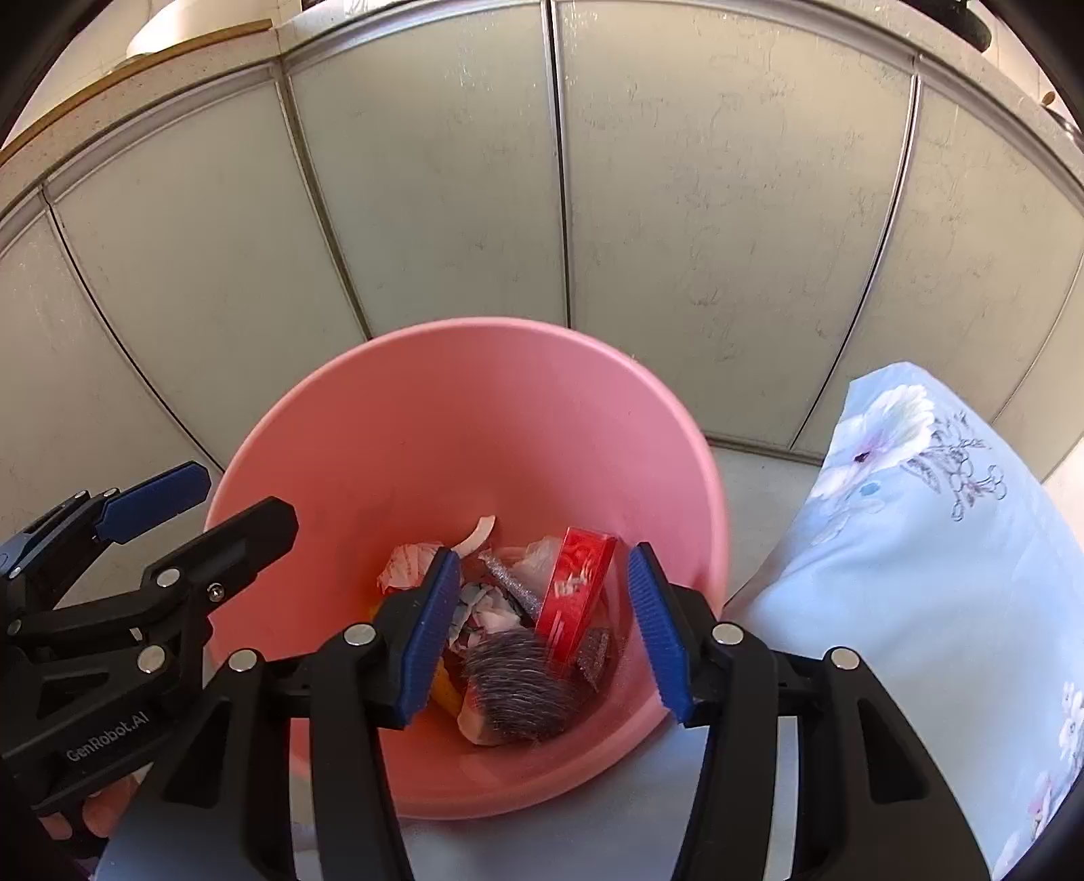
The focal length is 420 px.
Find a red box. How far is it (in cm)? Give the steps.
Location: (576, 590)
Opposite edges: (546, 593), (596, 609)
Size in the image = √((596 - 546)² + (609 - 593)²) = 52 px
Real size ≈ 3.0 cm
Depth = focal length · real size / size in the image = 420 · 3.0 / 52 = 24.2 cm
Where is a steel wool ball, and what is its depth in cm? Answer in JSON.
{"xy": [522, 685], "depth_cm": 20.6}
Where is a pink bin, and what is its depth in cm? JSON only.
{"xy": [475, 326], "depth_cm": 21.3}
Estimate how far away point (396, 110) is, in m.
0.368
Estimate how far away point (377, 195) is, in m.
0.477
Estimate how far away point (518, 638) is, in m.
0.231
